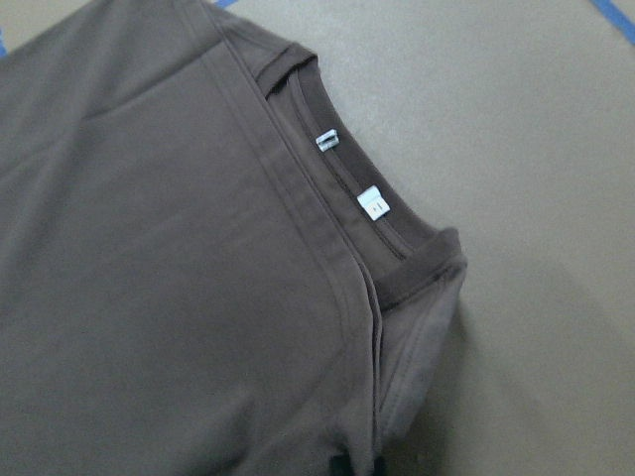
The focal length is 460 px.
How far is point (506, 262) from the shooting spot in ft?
0.82

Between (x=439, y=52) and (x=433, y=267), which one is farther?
(x=439, y=52)

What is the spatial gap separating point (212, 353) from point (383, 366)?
0.10m

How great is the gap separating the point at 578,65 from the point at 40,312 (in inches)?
14.42

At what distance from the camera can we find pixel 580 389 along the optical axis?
0.22 meters

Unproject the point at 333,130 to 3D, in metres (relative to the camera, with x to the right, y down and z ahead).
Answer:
(0.010, -0.068, 0.292)

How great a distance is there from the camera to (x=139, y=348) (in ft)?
0.87

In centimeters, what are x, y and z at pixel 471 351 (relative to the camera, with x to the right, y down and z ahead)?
(7.9, 6.0, 23.8)

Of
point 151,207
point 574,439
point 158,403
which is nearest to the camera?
point 574,439

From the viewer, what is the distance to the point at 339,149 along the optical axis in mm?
285

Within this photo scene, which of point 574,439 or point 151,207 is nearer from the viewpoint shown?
point 574,439

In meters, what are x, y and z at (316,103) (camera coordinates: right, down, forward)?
(-0.002, -0.088, 0.302)

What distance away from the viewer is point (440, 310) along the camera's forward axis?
22.0cm

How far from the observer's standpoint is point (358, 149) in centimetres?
28.5

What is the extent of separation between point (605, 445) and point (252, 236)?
0.21 meters

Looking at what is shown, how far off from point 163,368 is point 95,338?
0.05 metres

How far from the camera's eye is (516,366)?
0.23m

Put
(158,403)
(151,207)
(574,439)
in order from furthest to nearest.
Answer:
(151,207) > (158,403) > (574,439)

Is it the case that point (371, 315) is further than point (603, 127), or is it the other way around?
point (603, 127)

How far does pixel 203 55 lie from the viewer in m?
0.33

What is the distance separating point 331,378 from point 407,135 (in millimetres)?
154

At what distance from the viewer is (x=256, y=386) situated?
244 mm

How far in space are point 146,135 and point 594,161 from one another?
0.28 metres
